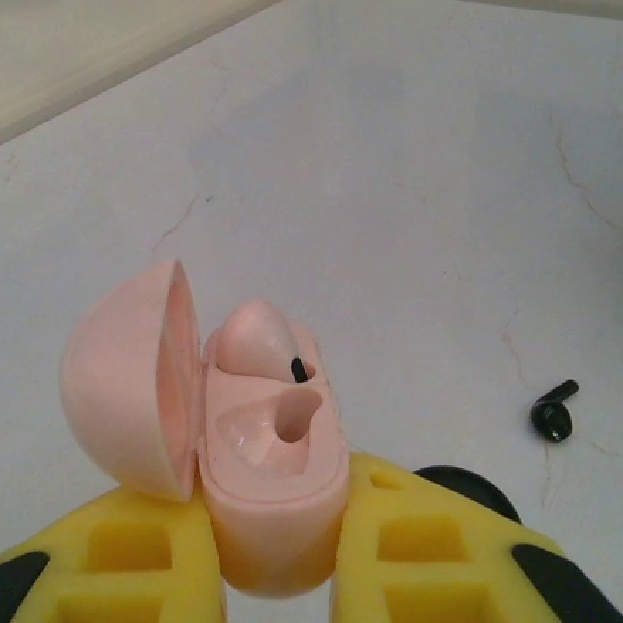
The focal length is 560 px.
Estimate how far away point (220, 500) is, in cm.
6.8
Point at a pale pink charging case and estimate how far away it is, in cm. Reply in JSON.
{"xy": [152, 409], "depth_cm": 6.3}
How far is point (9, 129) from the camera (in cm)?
52.1
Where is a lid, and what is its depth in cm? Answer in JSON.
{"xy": [131, 371], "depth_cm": 6.7}
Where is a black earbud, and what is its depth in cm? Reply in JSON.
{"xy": [549, 417], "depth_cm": 22.4}
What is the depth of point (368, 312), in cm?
29.1
